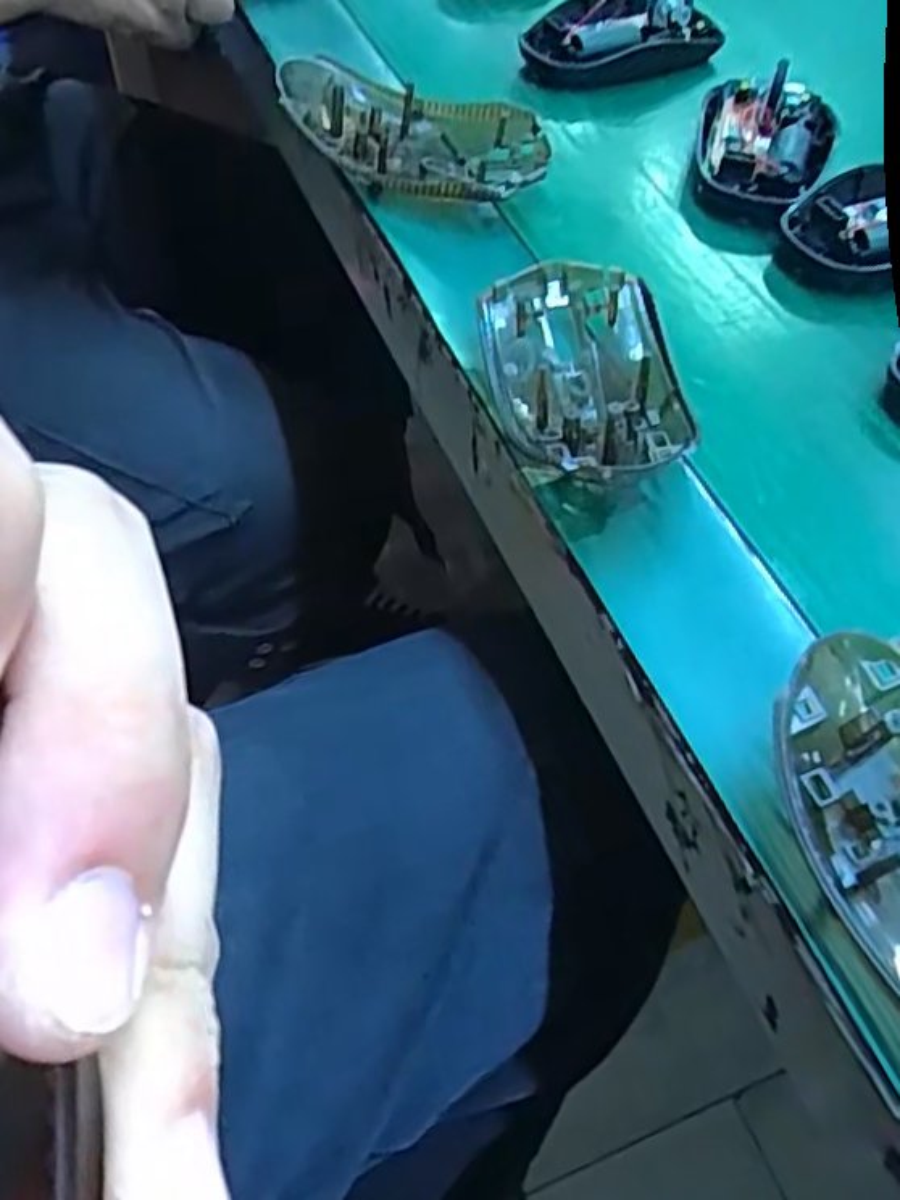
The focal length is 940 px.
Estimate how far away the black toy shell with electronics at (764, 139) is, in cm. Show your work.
Endpoints: (779, 61), (778, 213)
Actual size ≈ 6.6 cm
Size in the image = sqrt((779 - 778)^2 + (213 - 61)^2) = 152 px
Distance = focal length * actual size / size in the image = 940 * 6.6 / 152 = 40.8 cm
